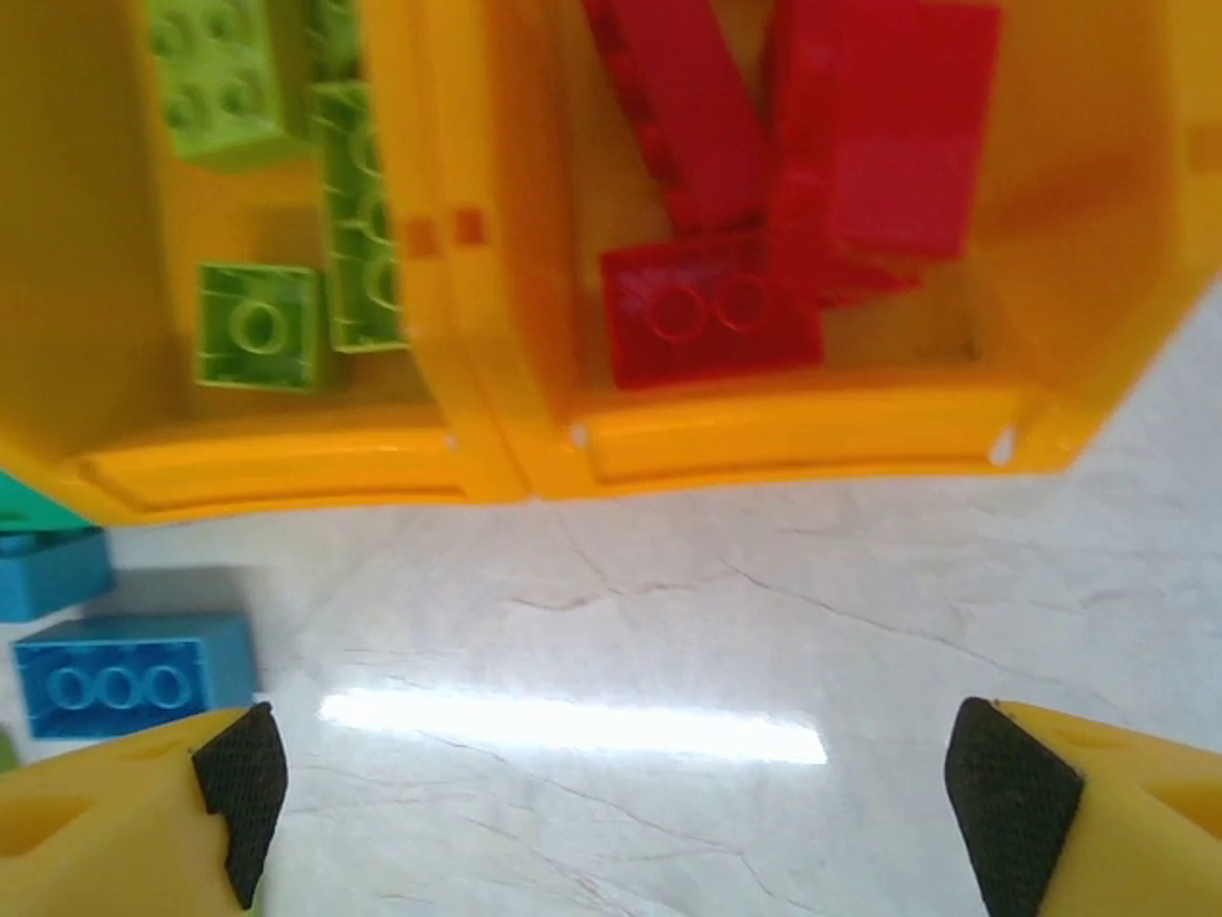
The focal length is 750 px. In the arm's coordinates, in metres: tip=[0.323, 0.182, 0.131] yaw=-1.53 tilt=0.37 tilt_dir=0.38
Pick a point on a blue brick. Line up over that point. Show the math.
Blue brick: at (100, 677)
Spot straight below the gripper: (667, 540)
Offset right in the picture: about -0.167 m
Offset up in the picture: about -0.040 m
Picture right, in the arm's axes = (cos(yaw), sin(yaw)) = (cos(-1.53), sin(-1.53)) = (0.041, -0.999)
Picture up, in the arm's axes = (-sin(yaw), cos(yaw)) = (0.999, 0.041)
Move = offset right * picture right + offset up * picture up = -0.167 * (0.041, -0.999) + (-0.040) * (0.999, 0.041) = (-0.047, 0.165) m
New position = tip + move = (0.323, 0.182) + (-0.047, 0.165) = (0.276, 0.347) m
Length of the move = sqrt((-0.047)^2 + 0.165^2) = 0.172 m
Lined up already (within 0.02 m)? 0.172 >= 0.02, so no
